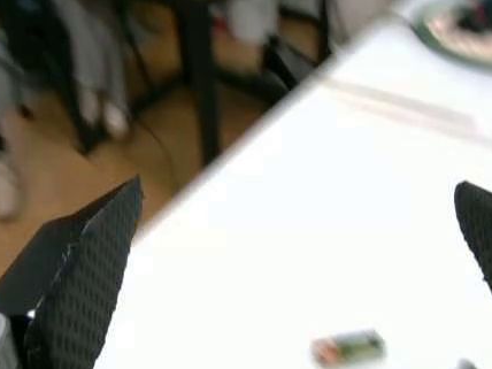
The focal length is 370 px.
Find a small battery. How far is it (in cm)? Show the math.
Position in the image: (333, 352)
Opposite edges: (314, 355), (382, 342)
Apparent size = √((382 - 314)² + (355 - 342)²) = 69 px
Physical size ≈ 4.9 cm
Depth = focal length · physical size / apparent size = 370 · 4.9 / 69 = 26.3 cm
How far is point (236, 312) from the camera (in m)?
0.28
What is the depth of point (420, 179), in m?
0.37
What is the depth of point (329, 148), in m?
0.41
